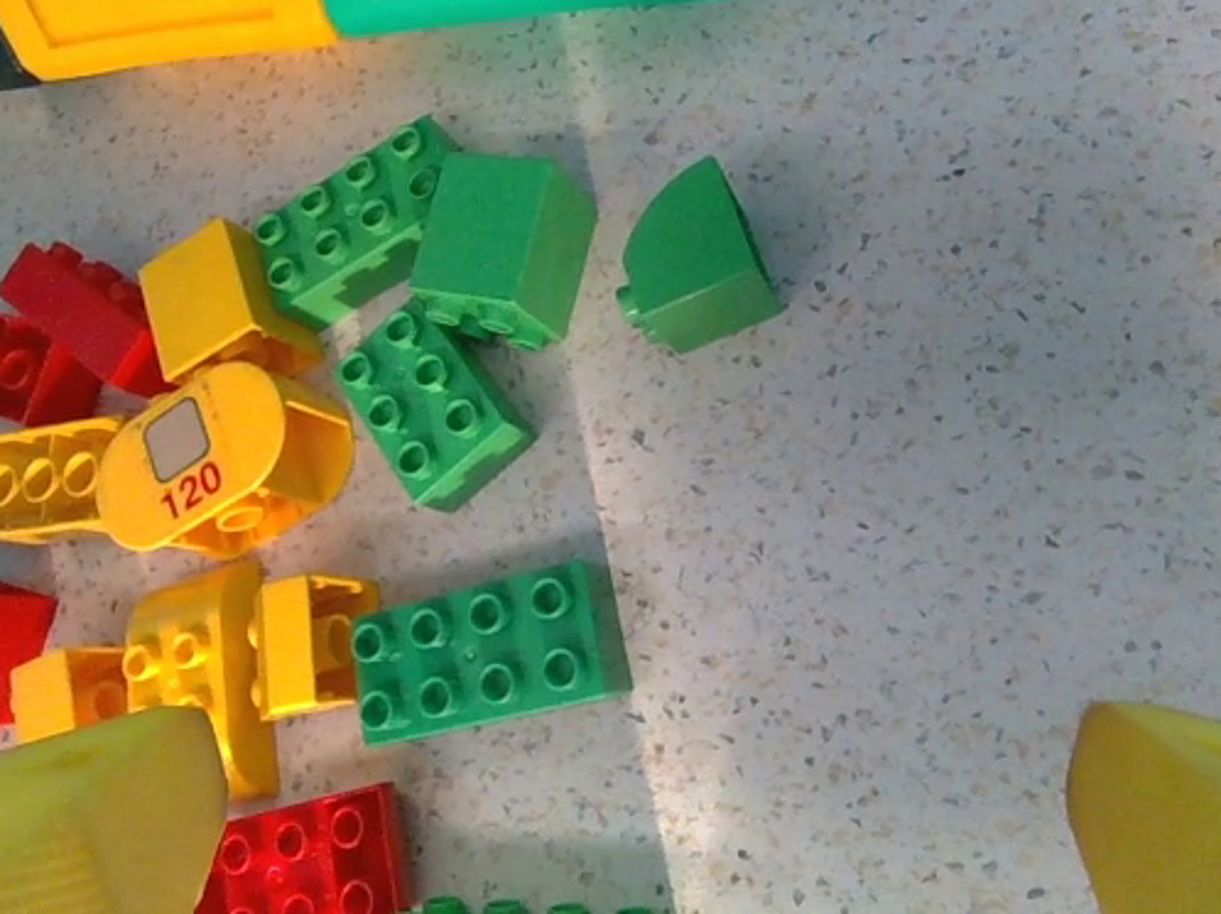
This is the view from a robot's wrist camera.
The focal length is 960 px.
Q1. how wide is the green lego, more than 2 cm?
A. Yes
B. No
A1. A. Yes

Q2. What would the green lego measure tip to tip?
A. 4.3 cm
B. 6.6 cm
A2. B. 6.6 cm

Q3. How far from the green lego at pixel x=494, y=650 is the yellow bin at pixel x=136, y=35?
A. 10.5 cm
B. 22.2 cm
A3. B. 22.2 cm

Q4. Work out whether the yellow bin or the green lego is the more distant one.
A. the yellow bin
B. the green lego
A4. A. the yellow bin

